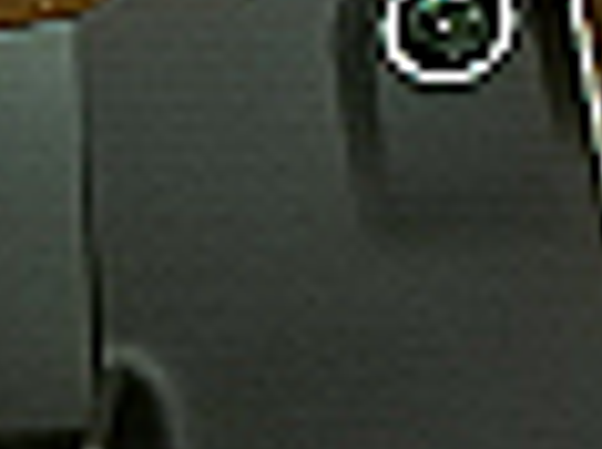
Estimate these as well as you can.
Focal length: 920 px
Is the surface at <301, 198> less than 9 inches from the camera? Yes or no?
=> No
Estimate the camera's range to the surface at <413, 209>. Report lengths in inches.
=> 16.5 inches
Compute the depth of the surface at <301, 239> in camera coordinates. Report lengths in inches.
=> 16.6 inches
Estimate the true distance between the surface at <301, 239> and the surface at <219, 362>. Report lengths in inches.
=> 2.6 inches
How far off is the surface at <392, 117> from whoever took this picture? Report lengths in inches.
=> 16.7 inches
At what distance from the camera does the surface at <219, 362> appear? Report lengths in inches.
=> 16.3 inches
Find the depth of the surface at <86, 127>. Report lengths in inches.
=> 17.2 inches
